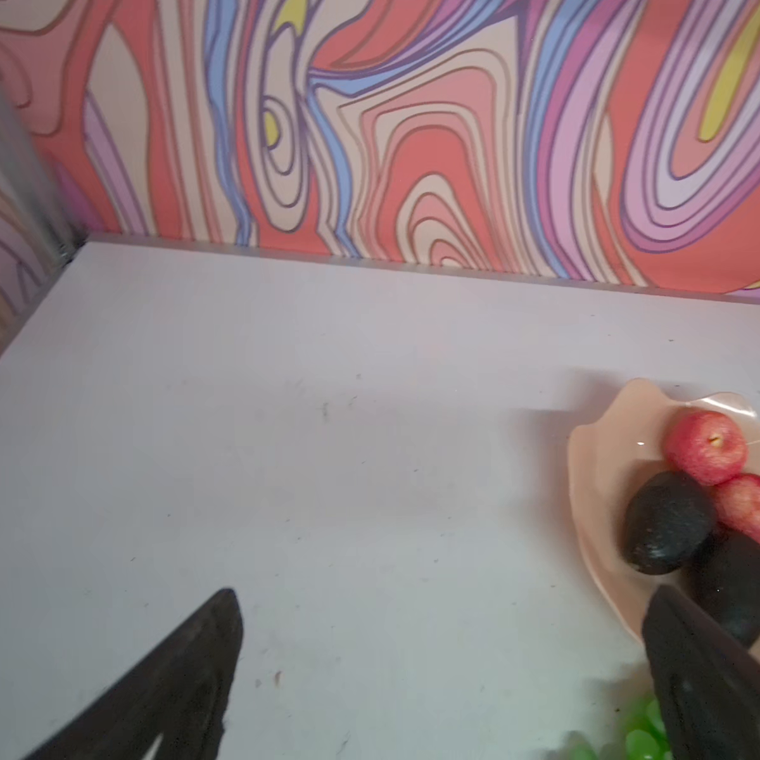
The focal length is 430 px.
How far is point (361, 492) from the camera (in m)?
0.369
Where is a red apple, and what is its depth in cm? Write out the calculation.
Position in the image: (705, 441)
Edges: (689, 474), (727, 416)
Apparent size = √((727 − 689)² + (474 − 416)²) = 69 px
Physical size ≈ 5.6 cm
Depth = focal length × physical size ÷ apparent size = 430 × 5.6 ÷ 69 = 34.9 cm
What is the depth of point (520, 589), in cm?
33.9
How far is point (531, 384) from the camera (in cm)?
46.4
